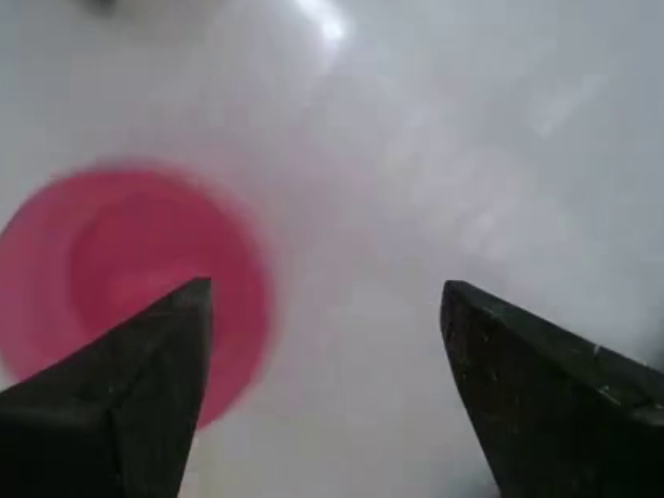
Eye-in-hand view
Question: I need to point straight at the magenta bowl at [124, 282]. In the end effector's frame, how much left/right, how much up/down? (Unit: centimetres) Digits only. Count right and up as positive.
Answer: (-8.7, -6.3)

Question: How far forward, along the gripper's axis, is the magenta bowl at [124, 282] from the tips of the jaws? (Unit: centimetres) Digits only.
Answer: 12.7

